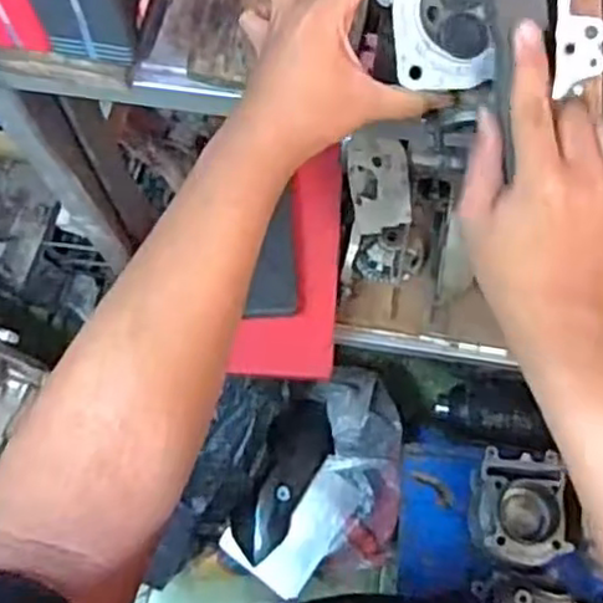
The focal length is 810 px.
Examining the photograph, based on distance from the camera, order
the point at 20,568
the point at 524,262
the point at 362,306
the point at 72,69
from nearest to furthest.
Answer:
the point at 20,568 → the point at 524,262 → the point at 72,69 → the point at 362,306

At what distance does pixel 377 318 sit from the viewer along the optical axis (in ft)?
3.65

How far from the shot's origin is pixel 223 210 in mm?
449

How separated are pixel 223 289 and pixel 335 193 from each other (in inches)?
25.14

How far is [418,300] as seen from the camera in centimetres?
106.2

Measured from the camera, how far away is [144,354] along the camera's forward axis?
1.389 feet

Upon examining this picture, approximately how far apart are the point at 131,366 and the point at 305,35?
21.2cm

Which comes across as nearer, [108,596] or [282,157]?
[108,596]

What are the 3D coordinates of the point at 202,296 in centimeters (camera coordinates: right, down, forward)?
(-5.2, -0.4, 43.9)

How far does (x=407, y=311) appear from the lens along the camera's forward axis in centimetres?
107.8

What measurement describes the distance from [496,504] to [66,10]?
29.16 inches

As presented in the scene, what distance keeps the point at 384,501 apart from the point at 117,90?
0.94m

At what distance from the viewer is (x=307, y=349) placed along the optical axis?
3.435ft

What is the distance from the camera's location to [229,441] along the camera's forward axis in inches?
50.35

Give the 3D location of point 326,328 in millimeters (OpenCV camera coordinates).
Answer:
(33, 32, 1053)

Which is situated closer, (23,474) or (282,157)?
(23,474)

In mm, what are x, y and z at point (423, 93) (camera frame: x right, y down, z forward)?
(76, -129, 486)

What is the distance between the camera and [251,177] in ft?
1.50

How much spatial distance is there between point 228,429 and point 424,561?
14.66 inches

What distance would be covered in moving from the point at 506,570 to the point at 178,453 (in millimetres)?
637

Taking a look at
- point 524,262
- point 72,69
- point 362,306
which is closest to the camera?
point 524,262

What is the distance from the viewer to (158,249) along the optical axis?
0.45 metres
